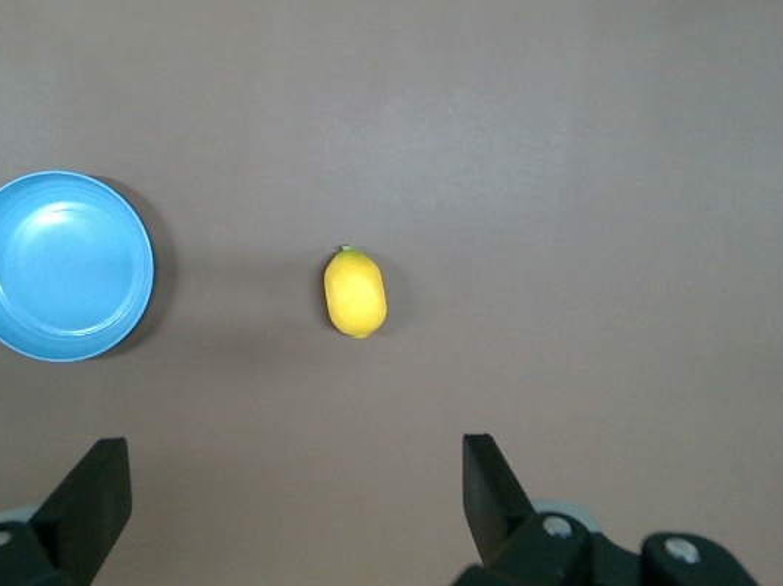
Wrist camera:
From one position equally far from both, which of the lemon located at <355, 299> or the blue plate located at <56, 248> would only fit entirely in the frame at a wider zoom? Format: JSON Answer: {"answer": "the blue plate"}
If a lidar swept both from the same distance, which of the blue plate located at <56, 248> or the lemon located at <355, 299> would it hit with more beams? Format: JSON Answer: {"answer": "the blue plate"}
